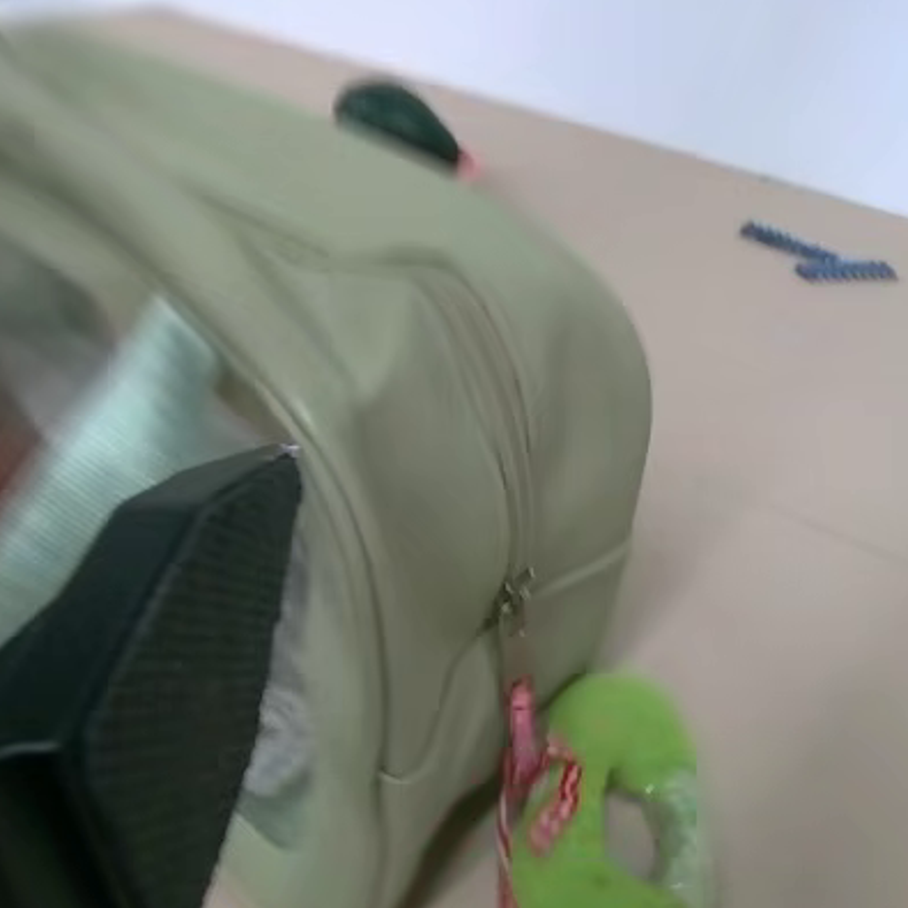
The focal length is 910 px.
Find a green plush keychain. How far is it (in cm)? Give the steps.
Location: (619, 736)
Endpoints: (527, 802), (697, 802)
Size in pixels = 697 - 527 = 170 px
Real size ≈ 4.4 cm
Depth = focal length * real size / size in pixels = 910 * 4.4 / 170 = 23.6 cm
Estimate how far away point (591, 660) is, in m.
0.25
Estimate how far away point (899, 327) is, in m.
0.50
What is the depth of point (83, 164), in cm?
17.1
